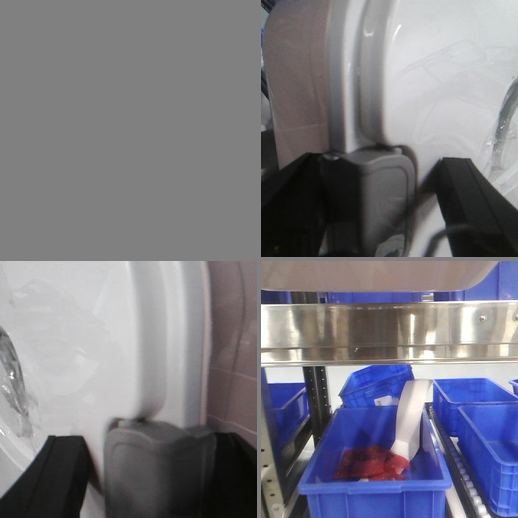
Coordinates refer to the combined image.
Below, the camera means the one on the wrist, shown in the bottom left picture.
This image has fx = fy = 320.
<question>Tell me how far into the scene pixel (18, 498) sits, measured from the camera.
1. 82 millimetres 2. 45 millimetres</question>
<answer>1. 82 millimetres</answer>
<question>Tell me how far into the scene pixel (81, 289) sits, measured from the camera.
1. 101 millimetres 2. 54 millimetres 3. 187 millimetres</question>
<answer>1. 101 millimetres</answer>
<question>Tell me how far into the scene the white bin seen at (60, 319) sits, measured from the camera.
1. 226 millimetres 2. 116 millimetres</question>
<answer>2. 116 millimetres</answer>
<question>Tell me how far into the scene pixel (203, 405) sits, measured from the camera.
1. 94 millimetres 2. 185 millimetres</question>
<answer>1. 94 millimetres</answer>
<question>Tell me how far into the scene pixel (246, 479) sits, measured from the camera.
1. 960 millimetres 2. 437 millimetres 3. 91 millimetres 4. 199 millimetres</question>
<answer>3. 91 millimetres</answer>
<question>Tell me how far into the scene pixel (95, 388) sits, measured from the camera.
1. 52 millimetres 2. 25 millimetres 3. 12 millimetres 4. 110 millimetres</question>
<answer>4. 110 millimetres</answer>
<question>What's the distance from my viewpoint to pixel (181, 420)?
1. 162 millimetres 2. 91 millimetres</question>
<answer>2. 91 millimetres</answer>
<question>Can you tell how far pixel (245, 457) is from the camera?
1. 203 millimetres 2. 44 millimetres 3. 433 millimetres 4. 95 millimetres</question>
<answer>4. 95 millimetres</answer>
